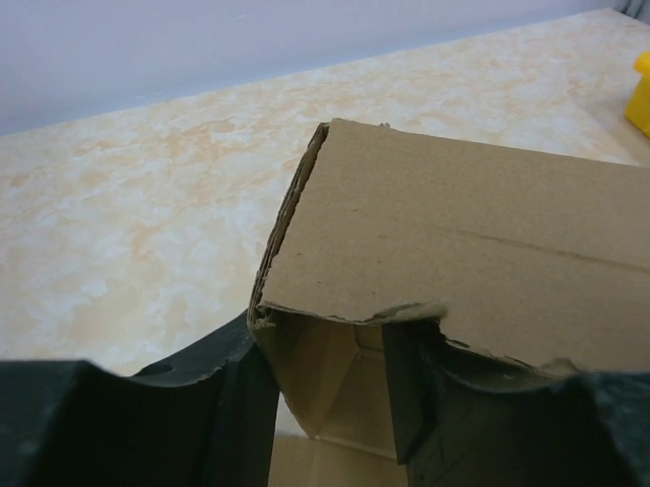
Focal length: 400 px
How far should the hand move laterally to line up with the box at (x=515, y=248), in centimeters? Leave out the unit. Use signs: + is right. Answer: +4.9
